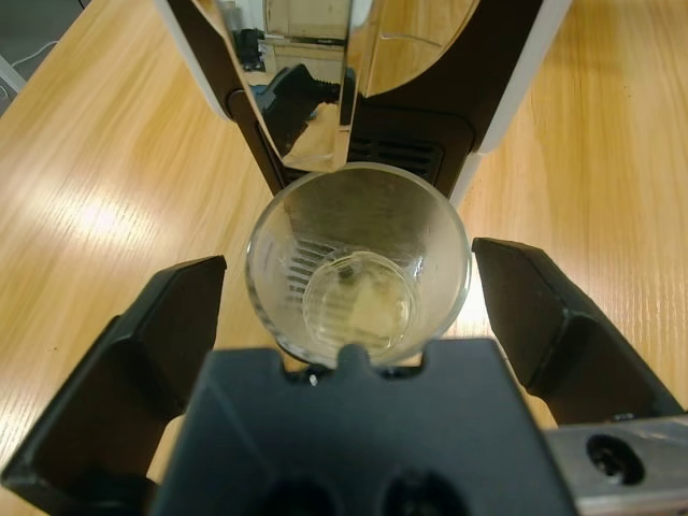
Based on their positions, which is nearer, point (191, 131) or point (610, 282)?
point (610, 282)

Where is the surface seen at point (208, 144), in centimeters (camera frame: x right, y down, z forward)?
(-11.8, -11.1, 26.3)

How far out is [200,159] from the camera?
258 millimetres

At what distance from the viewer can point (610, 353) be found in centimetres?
6.9

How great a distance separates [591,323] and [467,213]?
0.548ft

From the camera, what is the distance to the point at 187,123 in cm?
27.2

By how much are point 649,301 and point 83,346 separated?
1.206 feet

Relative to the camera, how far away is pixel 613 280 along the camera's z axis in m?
0.205

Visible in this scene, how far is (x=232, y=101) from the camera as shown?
0.102m

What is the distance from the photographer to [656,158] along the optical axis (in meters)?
0.234

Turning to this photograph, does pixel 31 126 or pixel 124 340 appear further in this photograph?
pixel 31 126

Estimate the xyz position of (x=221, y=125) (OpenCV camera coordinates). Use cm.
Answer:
(-10.9, -13.0, 26.9)

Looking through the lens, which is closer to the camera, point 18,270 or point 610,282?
point 610,282

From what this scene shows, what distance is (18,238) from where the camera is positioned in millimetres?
242

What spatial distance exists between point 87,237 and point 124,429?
0.761 ft

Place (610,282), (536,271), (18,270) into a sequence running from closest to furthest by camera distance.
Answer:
(536,271)
(610,282)
(18,270)

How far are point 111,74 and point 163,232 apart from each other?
0.195m

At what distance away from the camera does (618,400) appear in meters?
0.066

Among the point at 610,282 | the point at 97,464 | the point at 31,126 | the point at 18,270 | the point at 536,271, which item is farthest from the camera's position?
the point at 31,126

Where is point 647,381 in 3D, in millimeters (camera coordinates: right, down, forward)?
(57, 20, 60)

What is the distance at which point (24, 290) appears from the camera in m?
0.226

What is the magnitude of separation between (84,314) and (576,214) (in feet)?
1.141

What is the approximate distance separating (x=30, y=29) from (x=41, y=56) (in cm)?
31.7
